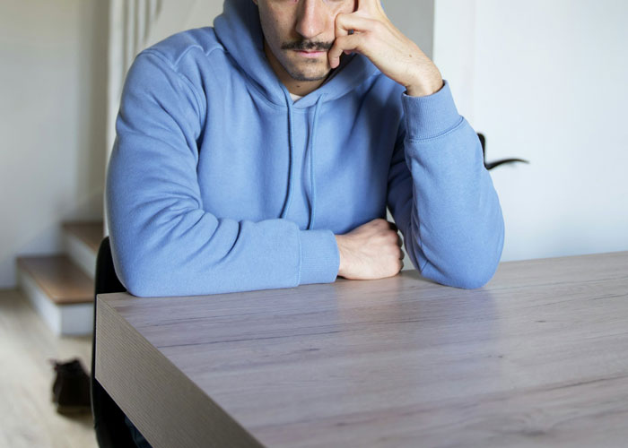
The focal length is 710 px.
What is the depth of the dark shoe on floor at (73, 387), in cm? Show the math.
Endpoints: (73, 358), (73, 416)
True size: about 20.0 cm
Size in pixels = 416 - 358 = 58 px
Depth = focal length * true size / size in pixels = 710 * 20.0 / 58 = 244.8 cm
